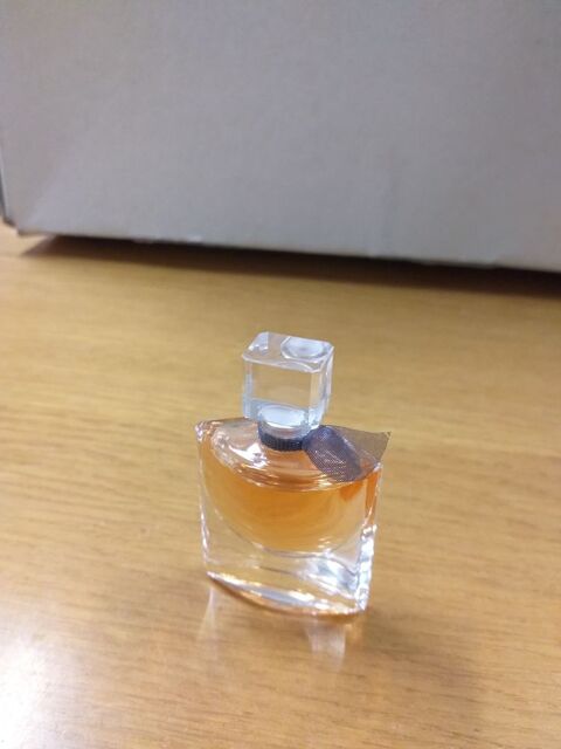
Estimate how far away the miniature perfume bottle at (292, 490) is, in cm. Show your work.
Edges: (292, 335), (292, 611)
Physical span ≈ 5.3 cm
Span in pixels = 611 - 335 = 276 px
Focal length ≈ 560 px
Depth = focal length * physical span / span in pixels = 560 * 5.3 / 276 = 10.8 cm
